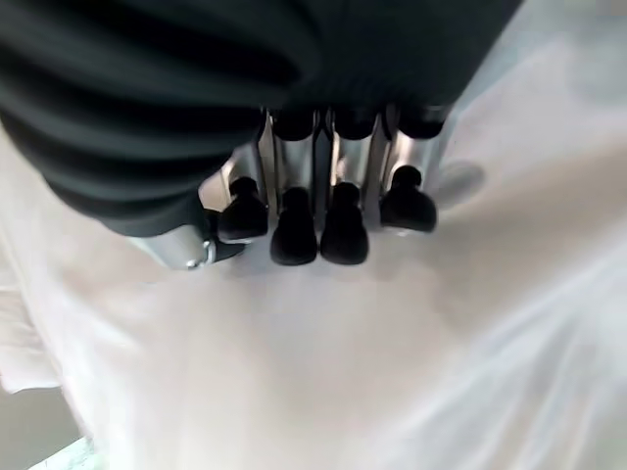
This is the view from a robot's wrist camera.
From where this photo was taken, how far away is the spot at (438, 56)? 2.8 in
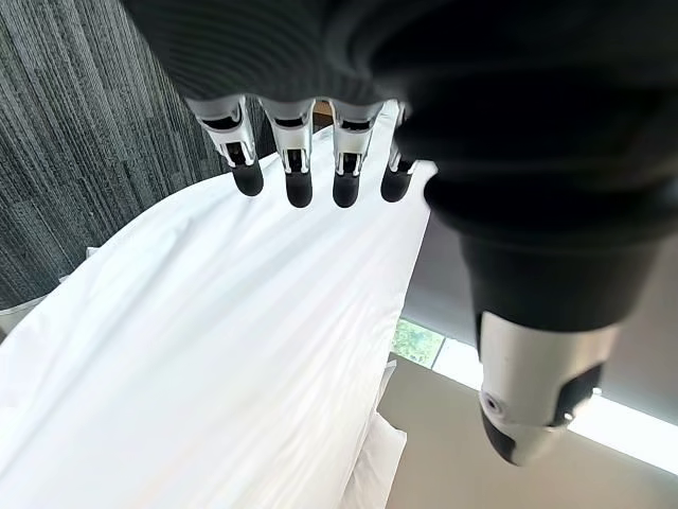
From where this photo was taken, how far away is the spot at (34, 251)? 24.7 in
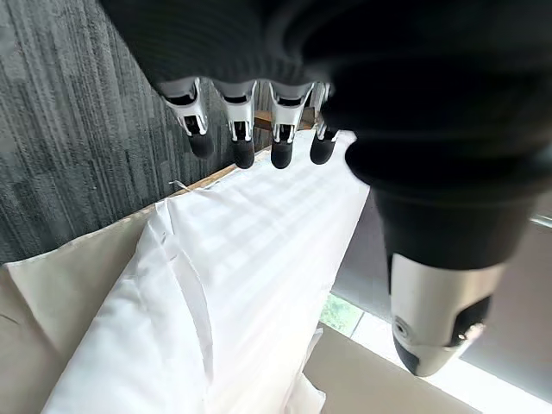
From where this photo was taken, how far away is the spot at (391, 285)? 3.1 in
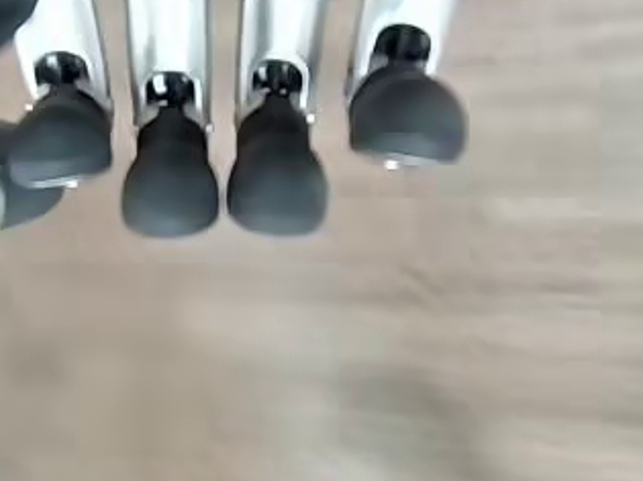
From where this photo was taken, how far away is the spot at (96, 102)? 4.3 in
